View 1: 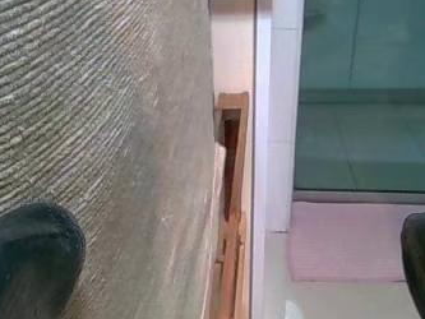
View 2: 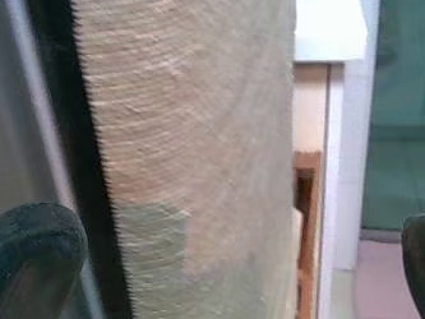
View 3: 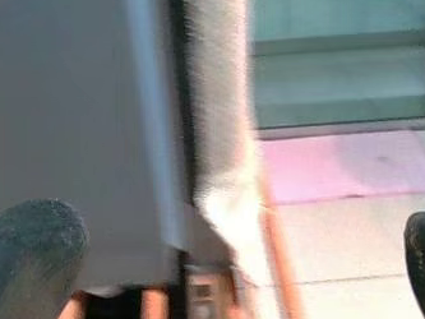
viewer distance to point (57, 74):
8.3 inches.
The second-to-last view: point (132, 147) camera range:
5.6 inches.
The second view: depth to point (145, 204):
5.9 inches.
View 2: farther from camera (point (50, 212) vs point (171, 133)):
Point (171, 133).
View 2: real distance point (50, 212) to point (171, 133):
2.5 inches.
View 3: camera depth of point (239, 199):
10.3 inches.
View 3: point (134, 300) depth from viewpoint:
11.8 inches.
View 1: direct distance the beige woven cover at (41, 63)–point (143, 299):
4.0 inches.
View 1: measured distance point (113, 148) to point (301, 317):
43.0 inches.
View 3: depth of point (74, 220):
3.8 inches.
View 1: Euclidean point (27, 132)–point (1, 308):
1.7 inches.
